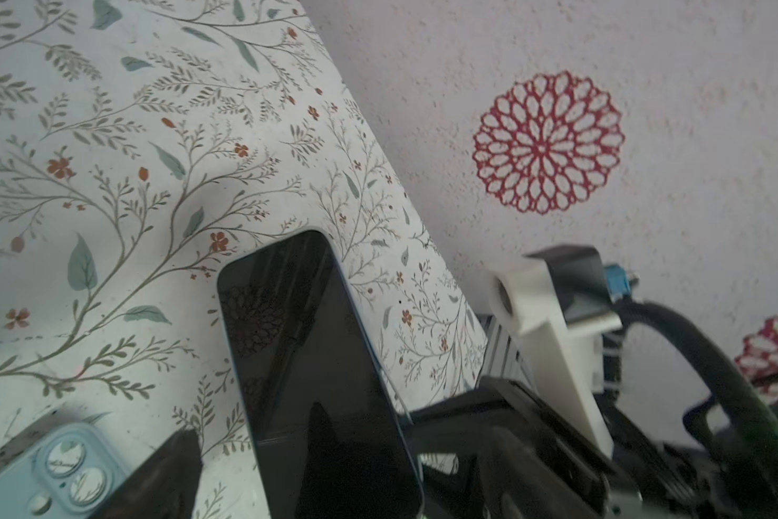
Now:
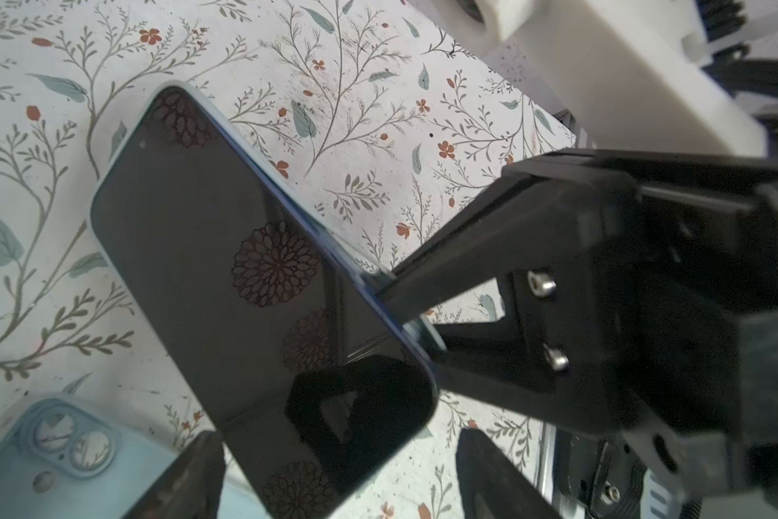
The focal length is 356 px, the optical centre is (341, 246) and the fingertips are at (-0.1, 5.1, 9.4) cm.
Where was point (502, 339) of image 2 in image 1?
[455, 490]
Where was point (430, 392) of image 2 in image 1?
[419, 504]
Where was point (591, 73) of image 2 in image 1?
[548, 367]
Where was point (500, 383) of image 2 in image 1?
[452, 518]
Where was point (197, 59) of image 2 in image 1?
[266, 180]
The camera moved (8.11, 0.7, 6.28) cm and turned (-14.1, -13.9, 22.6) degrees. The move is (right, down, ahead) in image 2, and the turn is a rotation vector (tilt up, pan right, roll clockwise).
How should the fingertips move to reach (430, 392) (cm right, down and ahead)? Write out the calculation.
In image 1: (419, 504)
Lens distortion: small
Corrected for the turn = (419, 504) rotated by (14.1, 13.9, -22.6) degrees = (577, 348)
Shift in x = 577 - 430 = 147 px
Pixels from centre = 577 - 341 = 236 px
Depth = (focal length * move right - pixels from centre * move ahead) / shift = (356 * 8.11 - 236 * 6.28) / 147 = (2887.16 - 1482.08) / 147 = 1405.08 / 147 = 9.6 cm
Right of the camera ≈ 2.4 cm
Down from the camera ≈ 3.7 cm
From the fingertips = (right, down, depth) - fingertips = (2.4, 3.7, 9.6) - (-0.1, 5.1, 9.4) = (2.5, -1.4, 0.2) cm
Between the fingers? maybe
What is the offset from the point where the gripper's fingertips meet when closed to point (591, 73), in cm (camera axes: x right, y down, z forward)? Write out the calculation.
In image 1: (548, 367)
Lens distortion: small, but non-square pixels can throw off triangulation
Depth by eye ≈ 8.9 cm
Right of the camera ≈ 6.3 cm
Down from the camera ≈ -4.1 cm
From the fingertips = (right, down, depth) - fingertips = (6.3, -4.1, 8.9) - (-0.1, 5.1, 9.4) = (6.4, -9.2, -0.5) cm
Between the fingers? no
